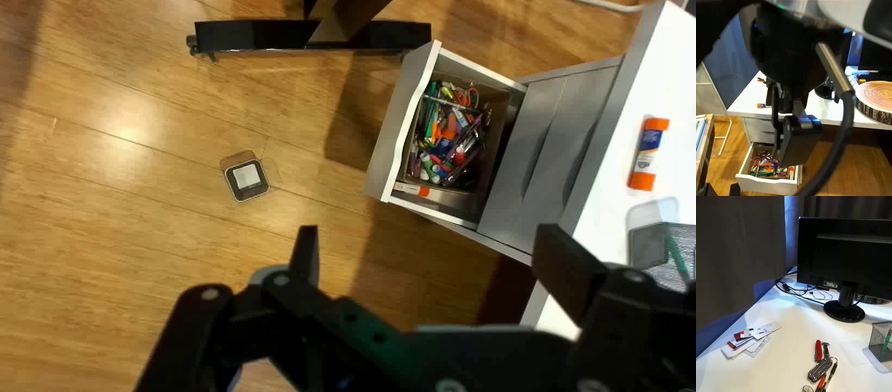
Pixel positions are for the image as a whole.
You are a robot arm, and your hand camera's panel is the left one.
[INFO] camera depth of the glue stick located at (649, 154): 58.6 cm.
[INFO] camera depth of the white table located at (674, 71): 59.5 cm.
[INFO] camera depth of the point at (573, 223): 61.1 cm.
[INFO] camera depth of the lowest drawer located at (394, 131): 84.9 cm.
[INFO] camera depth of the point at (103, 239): 113.3 cm.
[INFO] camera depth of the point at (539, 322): 64.4 cm.
